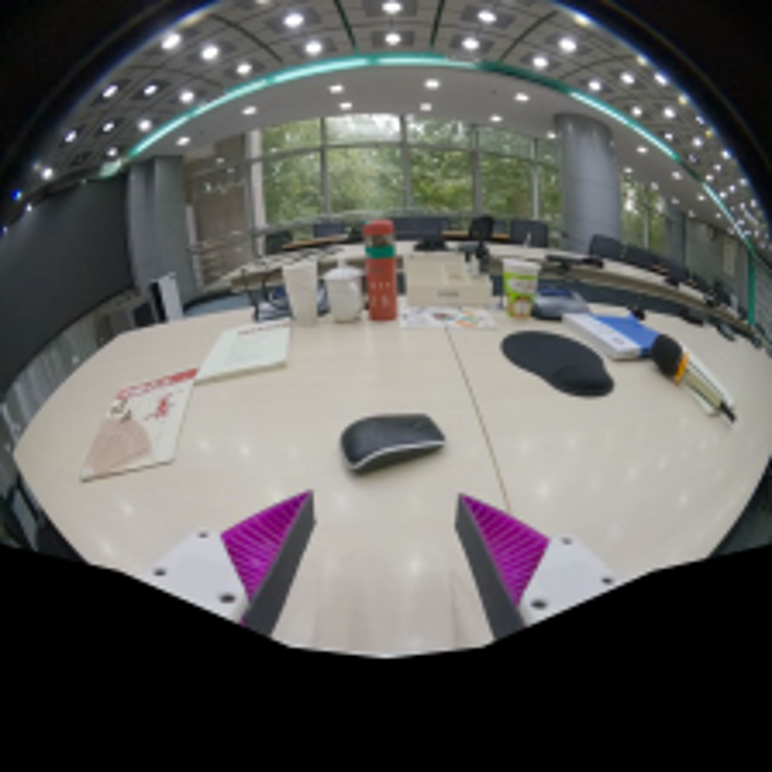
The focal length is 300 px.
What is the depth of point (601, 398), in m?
0.37
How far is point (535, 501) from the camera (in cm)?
24.2
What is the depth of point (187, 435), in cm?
34.5
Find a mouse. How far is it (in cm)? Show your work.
Pixel: (370, 442)
Opposite edges: (346, 451), (436, 425)
Apparent span = sqrt((436 - 346)^2 + (451 - 425)^2) = 94 px
Physical span ≈ 9.9 cm
Distance from the camera = focal length * physical span / apparent span = 300 * 9.9 / 94 = 31.6 cm
